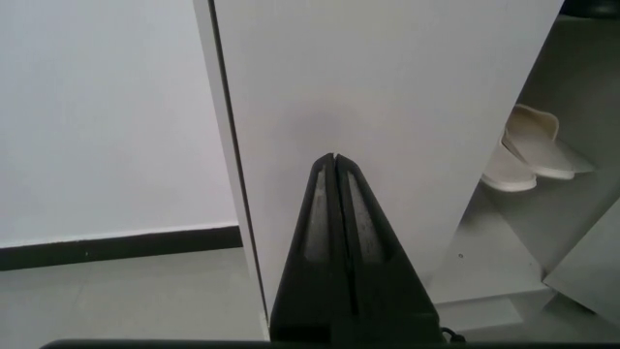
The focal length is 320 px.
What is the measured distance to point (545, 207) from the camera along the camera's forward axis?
0.587 m

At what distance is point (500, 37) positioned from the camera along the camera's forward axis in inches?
9.61

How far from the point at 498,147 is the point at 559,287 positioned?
0.293m

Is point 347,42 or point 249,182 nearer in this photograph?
point 347,42

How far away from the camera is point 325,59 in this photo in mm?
228

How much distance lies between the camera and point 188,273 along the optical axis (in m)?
0.757

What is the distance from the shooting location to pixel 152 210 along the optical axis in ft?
2.350

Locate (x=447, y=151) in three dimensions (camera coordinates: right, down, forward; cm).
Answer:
(13.7, -2.8, 31.4)

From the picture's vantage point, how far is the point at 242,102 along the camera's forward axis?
236 mm

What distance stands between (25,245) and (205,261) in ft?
1.333

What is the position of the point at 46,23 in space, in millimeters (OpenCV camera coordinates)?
(-387, -231, 467)

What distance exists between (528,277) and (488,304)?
125mm

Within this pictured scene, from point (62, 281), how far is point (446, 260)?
0.864 metres

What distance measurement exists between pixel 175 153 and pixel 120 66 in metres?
0.182

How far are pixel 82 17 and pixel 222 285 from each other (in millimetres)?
573

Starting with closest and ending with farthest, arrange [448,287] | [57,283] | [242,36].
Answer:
1. [242,36]
2. [448,287]
3. [57,283]

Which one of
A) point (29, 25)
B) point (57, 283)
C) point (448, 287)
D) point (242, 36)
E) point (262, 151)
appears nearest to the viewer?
point (242, 36)

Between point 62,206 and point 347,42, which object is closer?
point 347,42

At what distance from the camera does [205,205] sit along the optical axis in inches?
28.62

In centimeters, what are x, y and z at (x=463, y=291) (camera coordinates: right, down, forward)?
(28.5, 20.6, 58.0)

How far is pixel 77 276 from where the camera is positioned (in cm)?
75.2

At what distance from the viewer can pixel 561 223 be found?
0.557 meters

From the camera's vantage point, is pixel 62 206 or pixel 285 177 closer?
pixel 285 177
